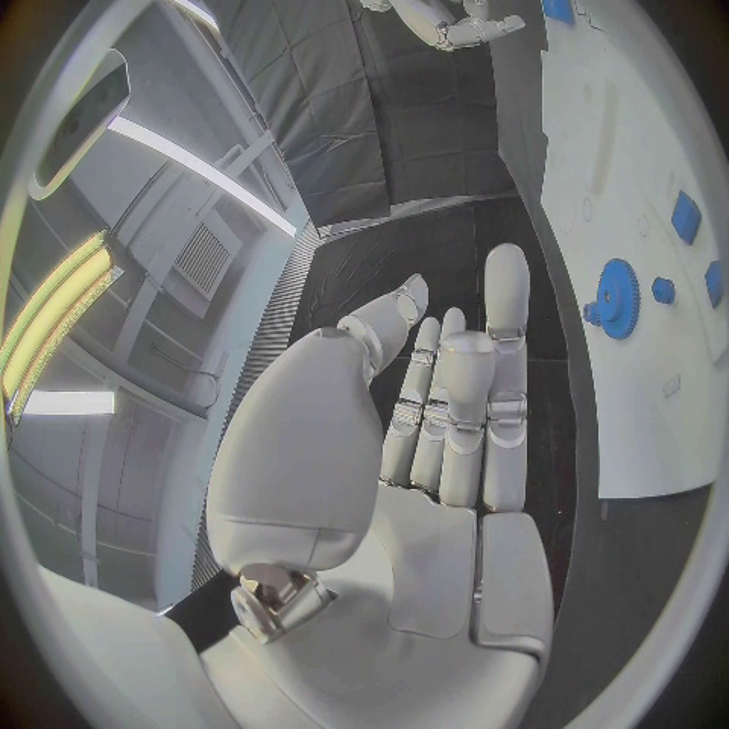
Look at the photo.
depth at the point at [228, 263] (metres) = 1.67
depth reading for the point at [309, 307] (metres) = 1.27
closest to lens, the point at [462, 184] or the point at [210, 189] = point at [462, 184]
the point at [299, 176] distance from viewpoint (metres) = 1.03
